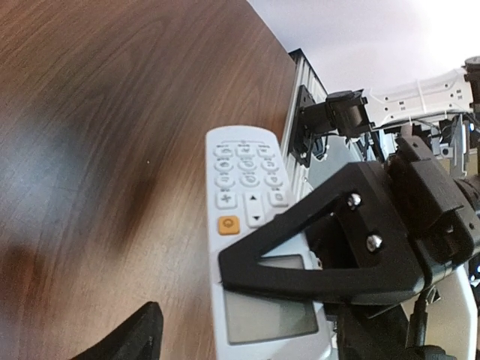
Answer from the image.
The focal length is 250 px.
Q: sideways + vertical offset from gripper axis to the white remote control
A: The gripper is lined up with the white remote control once it moves 0.4 cm to the right and 0.4 cm down.
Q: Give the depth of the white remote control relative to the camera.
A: The camera is separated from the white remote control by 9.3 cm.
